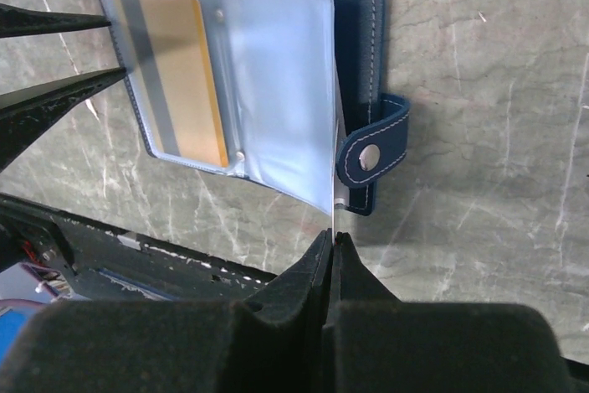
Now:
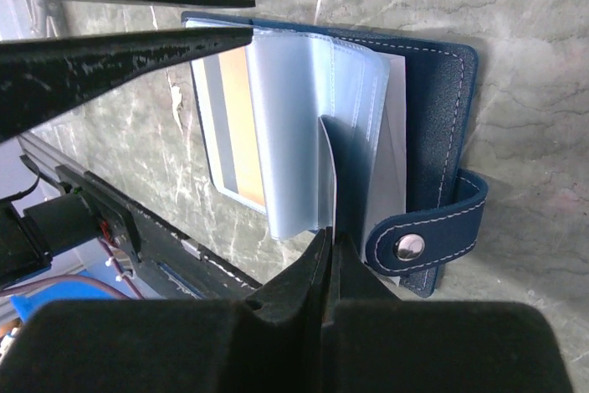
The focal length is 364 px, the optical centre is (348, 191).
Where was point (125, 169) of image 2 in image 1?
[42, 177]
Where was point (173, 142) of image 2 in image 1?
[91, 133]
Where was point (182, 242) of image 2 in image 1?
[119, 238]
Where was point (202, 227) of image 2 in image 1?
[137, 214]
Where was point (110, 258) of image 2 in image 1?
[39, 284]
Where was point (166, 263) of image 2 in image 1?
[105, 267]
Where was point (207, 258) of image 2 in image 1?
[148, 246]
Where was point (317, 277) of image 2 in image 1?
on the gripper
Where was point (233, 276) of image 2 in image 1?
[177, 256]
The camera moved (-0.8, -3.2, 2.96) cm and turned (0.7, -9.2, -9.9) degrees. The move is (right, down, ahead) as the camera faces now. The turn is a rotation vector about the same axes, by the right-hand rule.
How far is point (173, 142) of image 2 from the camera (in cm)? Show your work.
In image 1: (91, 133)
Lens distortion: small
With the camera's turn undone = (91, 133) rotated by (-0.7, 9.2, 9.9) degrees = (182, 108)
Disparity in y = 108 - 142 = -34 px
Pixels from centre = 108 - 191 = -83 px
Depth = (focal length · move down - pixels from centre · move ahead) / disparity = (364 · (-3.2) - (-83) · 2.96) / (-34) = (-1164.8 - (-245.68)) / (-34) = -919.12 / (-34) = 27.0 cm
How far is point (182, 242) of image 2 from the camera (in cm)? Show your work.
In image 1: (119, 238)
Lens distortion: small
With the camera's turn undone = (119, 238) rotated by (-0.7, 9.2, 9.9) degrees = (189, 206)
Disparity in y = 206 - 242 = -36 px
Pixels from centre = 206 - 191 = 15 px
Depth = (focal length · move down - pixels from centre · move ahead) / disparity = (364 · (-3.2) - 15 · 2.96) / (-36) = (-1164.8 - 44.4) / (-36) = -1209.2 / (-36) = 33.6 cm
